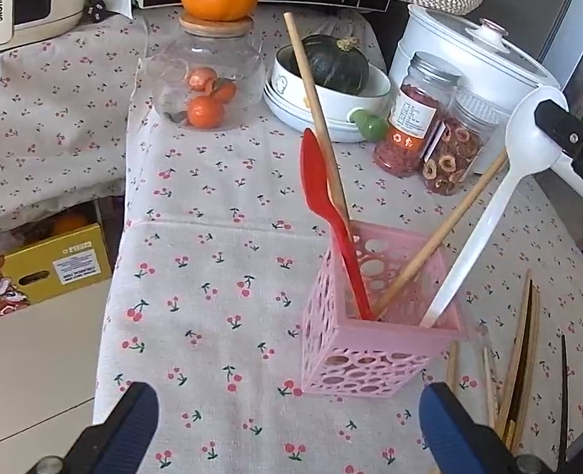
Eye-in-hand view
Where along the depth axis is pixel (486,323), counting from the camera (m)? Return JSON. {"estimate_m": 0.323}
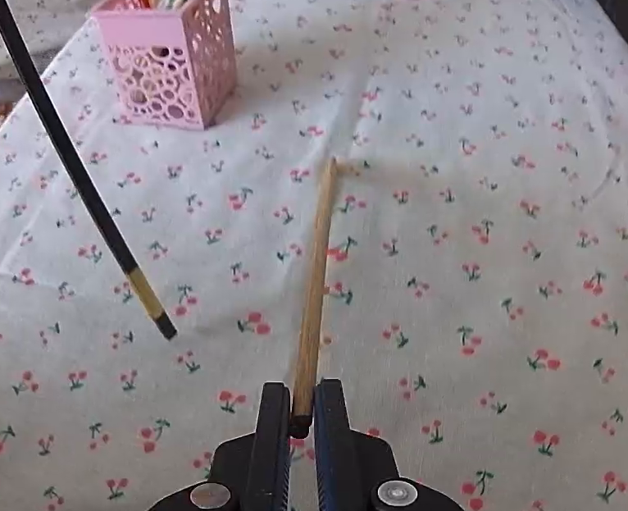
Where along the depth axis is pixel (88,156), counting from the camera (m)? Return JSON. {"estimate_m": 0.342}
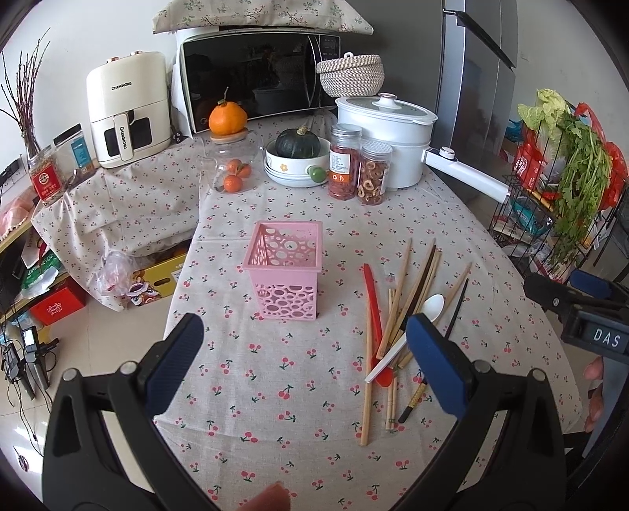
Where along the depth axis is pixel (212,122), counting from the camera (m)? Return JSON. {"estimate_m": 0.418}
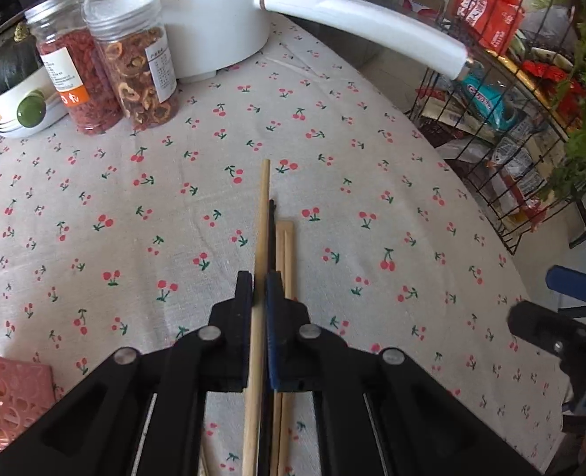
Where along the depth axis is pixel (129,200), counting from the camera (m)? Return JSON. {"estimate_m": 0.177}
